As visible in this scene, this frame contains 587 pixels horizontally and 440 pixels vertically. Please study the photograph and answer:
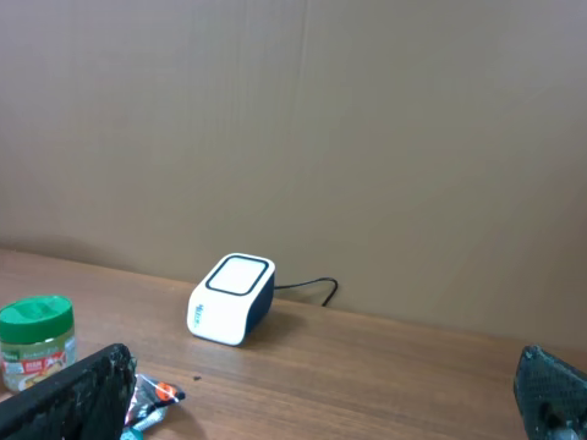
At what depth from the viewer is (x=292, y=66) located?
0.60 m

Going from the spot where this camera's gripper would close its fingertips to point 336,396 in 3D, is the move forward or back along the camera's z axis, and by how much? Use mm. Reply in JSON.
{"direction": "forward", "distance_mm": 357}

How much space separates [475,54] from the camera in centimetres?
52.6

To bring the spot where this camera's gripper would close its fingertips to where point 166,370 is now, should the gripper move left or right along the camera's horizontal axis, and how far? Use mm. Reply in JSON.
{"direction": "left", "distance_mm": 157}

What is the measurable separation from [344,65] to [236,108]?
0.18 m

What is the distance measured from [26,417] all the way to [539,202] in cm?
62.5

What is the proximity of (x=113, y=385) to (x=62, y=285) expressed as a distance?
27.43 inches

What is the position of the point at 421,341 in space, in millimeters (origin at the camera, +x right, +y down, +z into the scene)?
(192, 182, 578)

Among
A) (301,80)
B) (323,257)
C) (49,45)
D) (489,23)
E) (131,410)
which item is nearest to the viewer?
(131,410)

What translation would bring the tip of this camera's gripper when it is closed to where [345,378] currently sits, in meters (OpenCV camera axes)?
(0.057, 0.161, 0.390)

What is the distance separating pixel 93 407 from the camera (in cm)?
8.3

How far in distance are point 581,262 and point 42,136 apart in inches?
36.84

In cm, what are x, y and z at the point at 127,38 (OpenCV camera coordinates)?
(-27.1, -29.9, 67.2)

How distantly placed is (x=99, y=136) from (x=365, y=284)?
53.3 centimetres

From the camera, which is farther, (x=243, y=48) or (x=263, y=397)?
(x=243, y=48)

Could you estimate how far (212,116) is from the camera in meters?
0.66

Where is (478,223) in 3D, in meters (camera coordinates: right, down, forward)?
(0.279, 0.005, 0.575)

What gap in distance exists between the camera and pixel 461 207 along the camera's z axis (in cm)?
57.7

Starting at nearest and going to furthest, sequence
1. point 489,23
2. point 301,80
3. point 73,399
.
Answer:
point 73,399, point 489,23, point 301,80

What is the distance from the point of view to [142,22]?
25.90 inches

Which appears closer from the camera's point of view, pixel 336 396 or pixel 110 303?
pixel 336 396

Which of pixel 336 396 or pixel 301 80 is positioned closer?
pixel 336 396

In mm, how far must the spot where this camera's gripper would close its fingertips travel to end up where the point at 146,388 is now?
364

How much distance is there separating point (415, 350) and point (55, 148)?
71.9 centimetres

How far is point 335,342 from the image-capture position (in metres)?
0.56

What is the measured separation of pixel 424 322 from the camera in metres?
0.63

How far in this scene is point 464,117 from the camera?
548 mm
